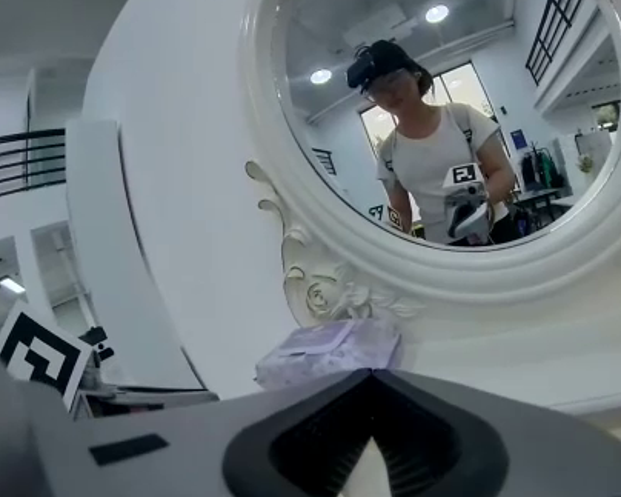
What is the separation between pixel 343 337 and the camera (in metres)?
0.237

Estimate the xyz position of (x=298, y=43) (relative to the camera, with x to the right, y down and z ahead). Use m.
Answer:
(-0.037, -0.323, 0.312)

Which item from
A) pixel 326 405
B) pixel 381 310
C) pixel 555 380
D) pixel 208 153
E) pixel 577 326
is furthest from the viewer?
pixel 208 153

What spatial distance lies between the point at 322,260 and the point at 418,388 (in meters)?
0.251

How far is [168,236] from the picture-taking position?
2.313ft

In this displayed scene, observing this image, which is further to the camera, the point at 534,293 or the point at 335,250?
the point at 335,250

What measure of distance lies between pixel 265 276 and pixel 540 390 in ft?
1.363

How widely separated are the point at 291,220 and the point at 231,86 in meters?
0.263

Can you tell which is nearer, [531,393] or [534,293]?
[531,393]

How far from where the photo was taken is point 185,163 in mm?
528

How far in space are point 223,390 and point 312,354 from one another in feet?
2.623

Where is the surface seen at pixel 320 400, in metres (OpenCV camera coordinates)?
(0.001, 0.056, 0.078)

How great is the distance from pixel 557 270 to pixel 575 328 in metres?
0.076

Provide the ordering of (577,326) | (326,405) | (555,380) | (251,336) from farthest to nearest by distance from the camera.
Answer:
(251,336)
(577,326)
(555,380)
(326,405)

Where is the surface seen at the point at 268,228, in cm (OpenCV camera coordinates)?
(-6.8, -3.2, 38.4)

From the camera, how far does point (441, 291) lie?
0.713 ft

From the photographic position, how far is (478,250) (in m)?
0.203

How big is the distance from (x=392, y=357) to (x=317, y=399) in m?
0.187

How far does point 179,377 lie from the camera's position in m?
0.905

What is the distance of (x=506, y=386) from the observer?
133 millimetres

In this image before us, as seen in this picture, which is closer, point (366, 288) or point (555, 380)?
point (555, 380)

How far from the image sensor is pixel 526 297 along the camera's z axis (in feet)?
0.534

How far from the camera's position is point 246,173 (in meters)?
0.360
